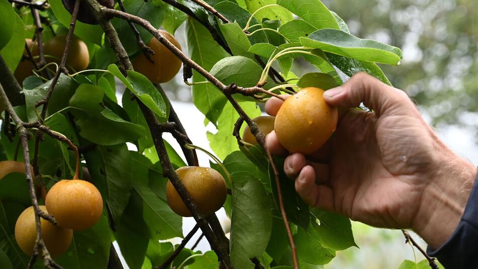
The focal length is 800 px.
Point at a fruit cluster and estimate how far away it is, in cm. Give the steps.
Pixel: (62, 207)
Opposite edges: (17, 219), (102, 205)
Size in pixels = sqrt((102 - 17)^2 + (219 - 205)^2) = 86 px
True size: about 8.8 cm
Depth = focal length * true size / size in pixels = 800 * 8.8 / 86 = 81.9 cm
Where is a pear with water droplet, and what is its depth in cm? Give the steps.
Pixel: (305, 121)
Opposite edges: (288, 150), (323, 90)
Size in pixels = sqrt((323 - 288)^2 + (150 - 90)^2) = 69 px
True size: about 6.6 cm
Depth = focal length * true size / size in pixels = 800 * 6.6 / 69 = 76.5 cm
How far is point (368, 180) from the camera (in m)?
0.88
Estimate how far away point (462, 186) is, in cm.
85.0
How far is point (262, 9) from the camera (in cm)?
106.8
